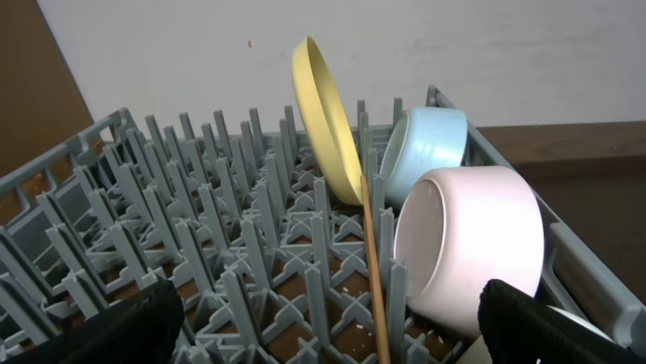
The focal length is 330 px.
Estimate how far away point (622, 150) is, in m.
0.478
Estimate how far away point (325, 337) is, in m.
0.240
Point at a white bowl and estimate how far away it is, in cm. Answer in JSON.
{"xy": [469, 225], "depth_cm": 18.2}
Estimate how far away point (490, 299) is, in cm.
8.3
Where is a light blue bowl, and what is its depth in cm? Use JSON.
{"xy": [427, 143], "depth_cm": 28.5}
